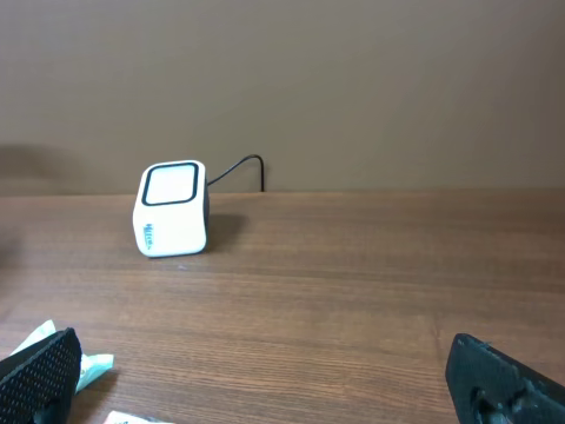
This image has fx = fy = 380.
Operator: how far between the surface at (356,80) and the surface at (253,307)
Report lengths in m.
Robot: ~0.35 m
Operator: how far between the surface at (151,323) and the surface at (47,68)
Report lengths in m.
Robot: ~0.48 m
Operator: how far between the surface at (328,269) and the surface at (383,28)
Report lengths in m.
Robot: ~0.32 m
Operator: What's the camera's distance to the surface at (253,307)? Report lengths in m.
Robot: ~0.39 m
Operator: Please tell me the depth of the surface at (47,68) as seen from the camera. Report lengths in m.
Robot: ~0.59 m
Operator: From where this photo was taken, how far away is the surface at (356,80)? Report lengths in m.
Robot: ~0.54 m
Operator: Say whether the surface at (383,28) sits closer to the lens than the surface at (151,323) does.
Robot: no
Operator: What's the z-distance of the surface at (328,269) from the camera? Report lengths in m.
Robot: ~0.44 m
